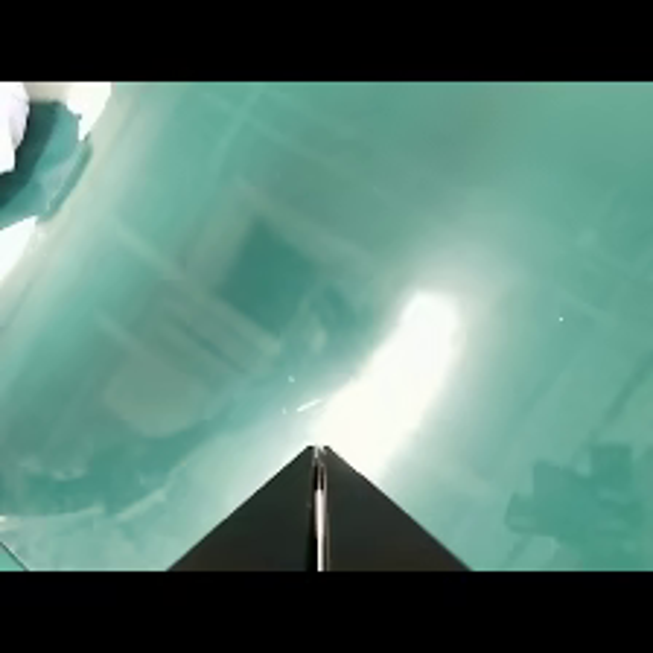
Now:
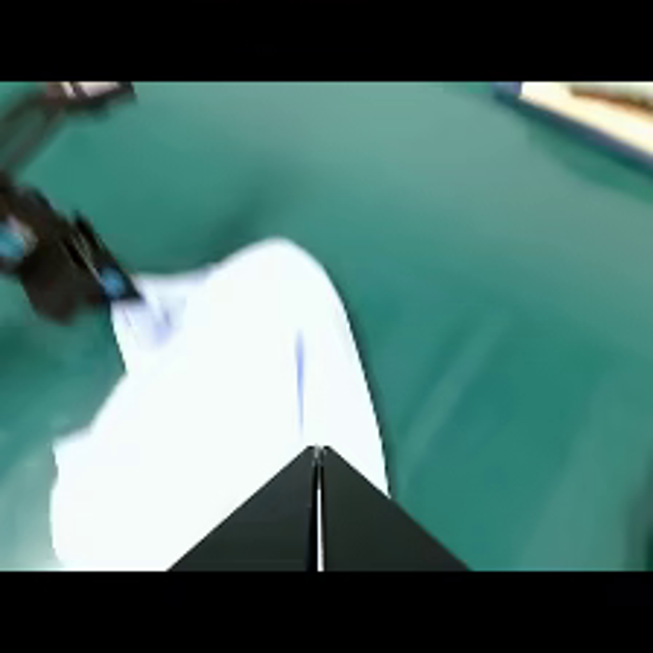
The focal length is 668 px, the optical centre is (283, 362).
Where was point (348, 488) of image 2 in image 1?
on the gripper
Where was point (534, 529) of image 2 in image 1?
out of view
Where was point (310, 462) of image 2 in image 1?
on the gripper
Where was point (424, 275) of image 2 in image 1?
out of view
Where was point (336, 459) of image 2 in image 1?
on the gripper
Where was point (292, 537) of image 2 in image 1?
on the gripper
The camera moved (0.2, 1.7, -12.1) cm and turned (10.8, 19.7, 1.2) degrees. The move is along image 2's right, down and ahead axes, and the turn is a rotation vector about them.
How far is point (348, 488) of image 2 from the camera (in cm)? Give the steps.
In image 1: it moves with the camera, so can't triangulate
Depth ≈ 13.7 cm
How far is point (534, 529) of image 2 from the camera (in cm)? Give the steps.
In image 1: out of view, so can't triangulate
Depth ≈ 49.2 cm
